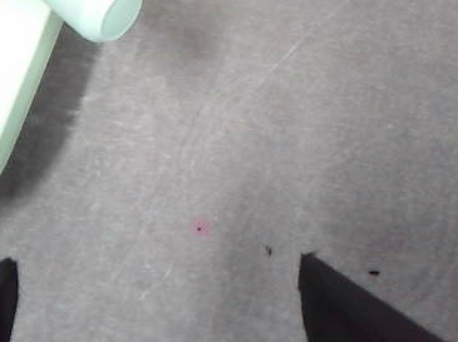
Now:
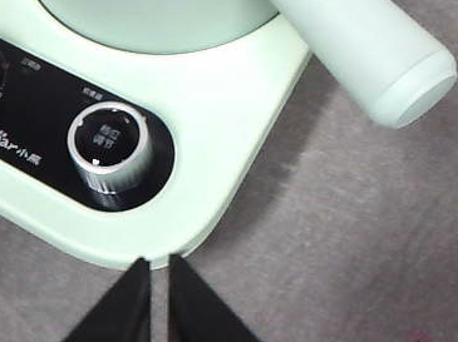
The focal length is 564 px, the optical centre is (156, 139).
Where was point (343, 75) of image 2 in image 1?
[55, 6]
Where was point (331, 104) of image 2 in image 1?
[102, 52]
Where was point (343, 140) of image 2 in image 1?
[116, 80]
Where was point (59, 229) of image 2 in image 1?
out of view
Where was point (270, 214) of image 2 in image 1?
[62, 156]
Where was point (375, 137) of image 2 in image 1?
[142, 71]
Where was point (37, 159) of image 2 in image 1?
out of view
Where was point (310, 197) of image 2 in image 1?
[95, 133]
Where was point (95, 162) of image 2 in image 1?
out of view
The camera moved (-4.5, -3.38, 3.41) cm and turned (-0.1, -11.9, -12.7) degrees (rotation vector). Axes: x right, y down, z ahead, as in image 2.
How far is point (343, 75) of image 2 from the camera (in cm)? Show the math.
Match in image 1: (55, 6)
Lens distortion: small
With the camera's turn undone = (55, 6) rotated by (0.1, 11.9, 12.7) degrees = (204, 0)
Disparity in x = 204 − 343 = -139 px
Pixels from centre = 204 − 156 = 48 px
Depth = (focal length × move right − pixels from centre × move ahead) / disparity = (564 × (-4.5) − 48 × 3.41) / (-139) = (-2538 − 163.68) / (-139) = -2701.68 / (-139) = 19.4 cm
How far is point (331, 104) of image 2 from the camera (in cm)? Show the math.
Match in image 1: (102, 52)
Lens distortion: small
With the camera's turn undone = (102, 52) rotated by (0.1, 11.9, 12.7) degrees = (239, 54)
Disparity in x = 239 − 331 = -92 px
Pixels from centre = 239 − 156 = 83 px
Depth = (focal length × move right − pixels from centre × move ahead) / disparity = (564 × (-4.5) − 83 × 3.41) / (-92) = (-2538 − 283.03) / (-92) = -2821.03 / (-92) = 30.7 cm
